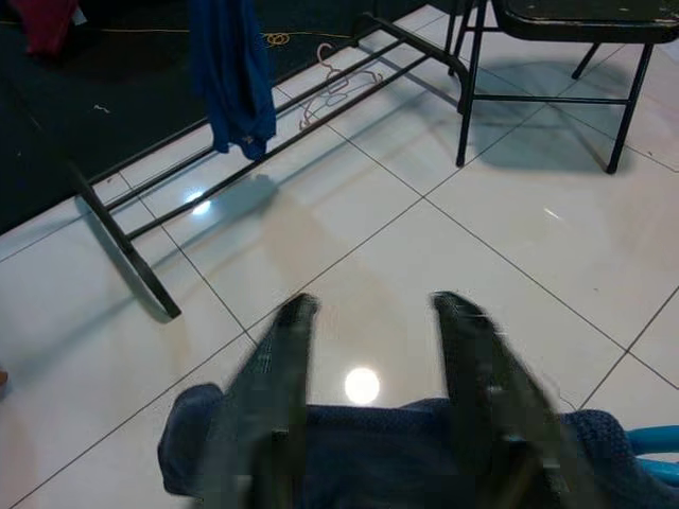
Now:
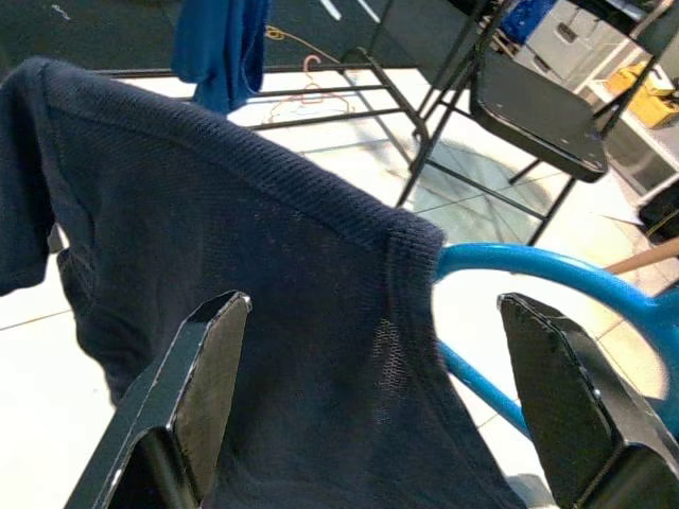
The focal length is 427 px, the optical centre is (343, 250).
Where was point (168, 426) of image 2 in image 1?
on the gripper
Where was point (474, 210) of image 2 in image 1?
[544, 124]
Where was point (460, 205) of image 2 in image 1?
[526, 124]
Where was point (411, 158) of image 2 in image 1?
[455, 99]
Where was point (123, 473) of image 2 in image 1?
on the gripper
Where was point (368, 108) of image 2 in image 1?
[395, 69]
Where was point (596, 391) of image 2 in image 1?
on the gripper
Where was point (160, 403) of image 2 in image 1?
on the gripper
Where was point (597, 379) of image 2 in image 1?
on the gripper
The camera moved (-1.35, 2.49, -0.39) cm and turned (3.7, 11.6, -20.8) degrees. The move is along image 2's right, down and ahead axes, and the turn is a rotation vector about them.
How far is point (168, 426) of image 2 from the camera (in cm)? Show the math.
Same point in image 1: it moves with the camera, so can't triangulate
Depth ≈ 6.4 cm
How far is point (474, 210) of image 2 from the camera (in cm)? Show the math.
Same point in image 1: (544, 124)
Lens distortion: small
With the camera's turn undone = (544, 124) rotated by (-3.7, -11.6, 20.8) degrees = (470, 219)
Disparity in y = 219 - 210 = 9 px, too small to triangulate
Depth ≈ 128.9 cm
